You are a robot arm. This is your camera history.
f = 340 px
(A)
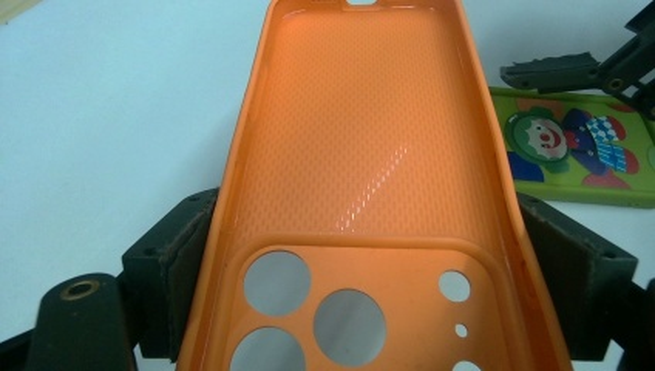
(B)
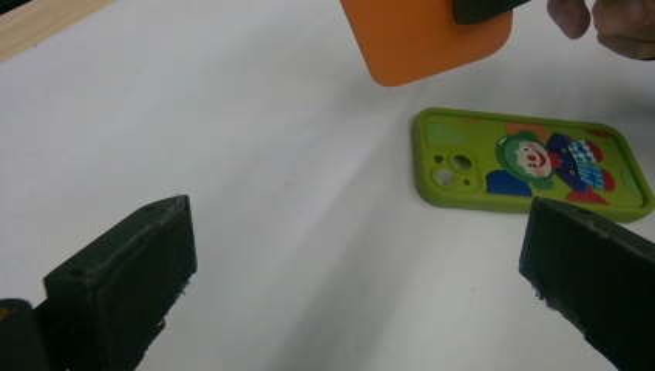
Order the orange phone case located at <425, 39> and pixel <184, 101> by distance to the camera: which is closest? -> orange phone case located at <425, 39>
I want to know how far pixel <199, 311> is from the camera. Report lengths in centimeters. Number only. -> 17.5
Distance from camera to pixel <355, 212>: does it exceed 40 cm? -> No.
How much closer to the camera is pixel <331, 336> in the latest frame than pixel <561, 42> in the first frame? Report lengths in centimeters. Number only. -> 8.5
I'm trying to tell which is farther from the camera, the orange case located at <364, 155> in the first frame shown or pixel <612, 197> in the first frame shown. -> pixel <612, 197> in the first frame shown
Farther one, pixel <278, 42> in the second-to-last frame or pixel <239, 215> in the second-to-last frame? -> pixel <278, 42> in the second-to-last frame
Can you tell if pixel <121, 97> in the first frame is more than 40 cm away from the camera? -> No.
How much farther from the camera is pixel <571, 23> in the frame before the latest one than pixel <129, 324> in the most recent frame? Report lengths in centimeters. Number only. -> 20.6
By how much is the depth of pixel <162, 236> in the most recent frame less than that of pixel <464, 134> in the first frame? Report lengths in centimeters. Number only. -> 2.1
